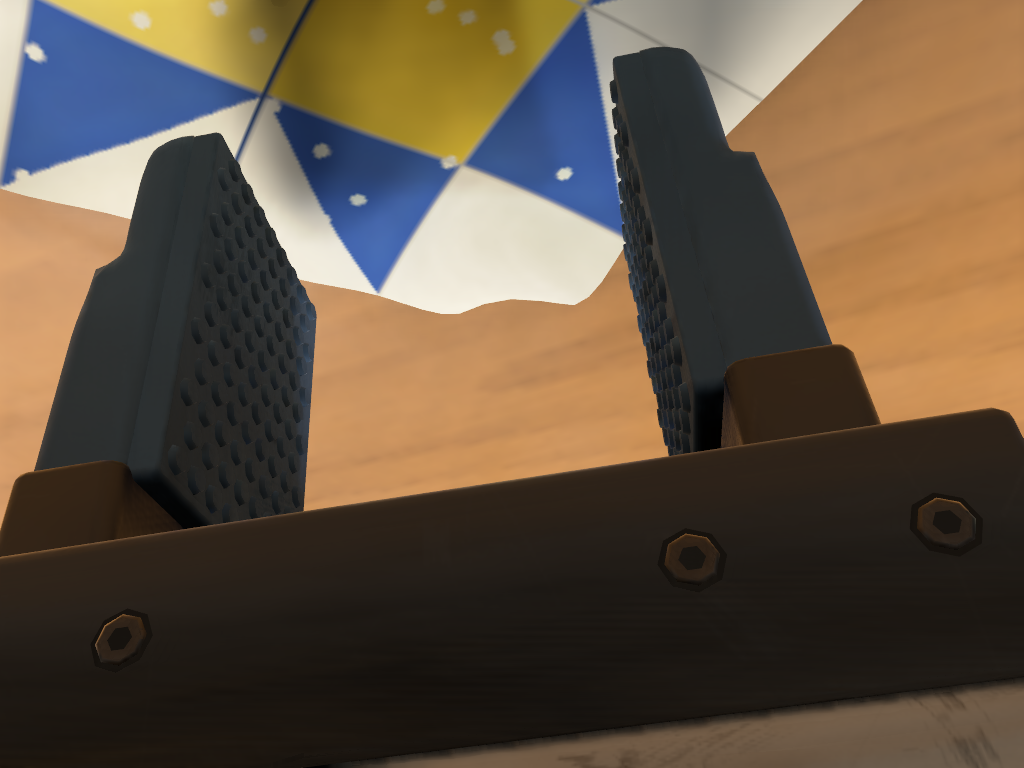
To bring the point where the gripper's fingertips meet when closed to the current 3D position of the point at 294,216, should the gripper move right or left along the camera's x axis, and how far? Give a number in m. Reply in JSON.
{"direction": "left", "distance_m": 0.027}

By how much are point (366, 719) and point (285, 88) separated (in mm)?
101

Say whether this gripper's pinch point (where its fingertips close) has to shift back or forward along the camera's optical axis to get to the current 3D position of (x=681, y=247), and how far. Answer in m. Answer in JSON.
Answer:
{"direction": "back", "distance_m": 0.038}

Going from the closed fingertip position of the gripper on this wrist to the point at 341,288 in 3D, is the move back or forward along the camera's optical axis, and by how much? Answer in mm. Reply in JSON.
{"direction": "forward", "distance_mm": 38}

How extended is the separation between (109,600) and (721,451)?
0.049 metres

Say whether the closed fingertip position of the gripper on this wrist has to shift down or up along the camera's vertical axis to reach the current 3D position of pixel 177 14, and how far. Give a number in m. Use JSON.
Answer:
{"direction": "up", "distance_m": 0.024}

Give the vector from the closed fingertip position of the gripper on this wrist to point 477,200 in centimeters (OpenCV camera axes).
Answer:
(0.4, -0.4, 2.1)

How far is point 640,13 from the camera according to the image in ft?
0.414

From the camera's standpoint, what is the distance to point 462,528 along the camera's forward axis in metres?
0.068

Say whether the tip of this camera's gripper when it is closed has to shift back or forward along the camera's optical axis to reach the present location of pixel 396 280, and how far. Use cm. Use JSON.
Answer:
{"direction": "forward", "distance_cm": 3.4}

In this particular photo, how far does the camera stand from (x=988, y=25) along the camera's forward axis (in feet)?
0.435

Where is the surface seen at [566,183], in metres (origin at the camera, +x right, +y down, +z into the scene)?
(0.009, -0.034, 0.148)

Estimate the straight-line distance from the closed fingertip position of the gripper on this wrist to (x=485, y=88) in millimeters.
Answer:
20

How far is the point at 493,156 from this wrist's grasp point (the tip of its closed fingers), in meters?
0.020

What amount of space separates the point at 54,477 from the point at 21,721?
26 millimetres

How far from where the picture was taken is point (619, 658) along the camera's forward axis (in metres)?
0.060

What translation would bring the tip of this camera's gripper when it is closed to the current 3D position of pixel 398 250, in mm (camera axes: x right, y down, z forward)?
(-10, 3, 28)

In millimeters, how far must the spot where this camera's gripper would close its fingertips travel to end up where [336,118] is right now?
24

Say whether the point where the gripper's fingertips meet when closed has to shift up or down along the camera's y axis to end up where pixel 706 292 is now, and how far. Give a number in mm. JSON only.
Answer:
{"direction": "down", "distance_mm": 18}

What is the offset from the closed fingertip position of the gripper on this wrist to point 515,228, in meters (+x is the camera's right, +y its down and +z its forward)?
(0.010, 0.000, 0.025)
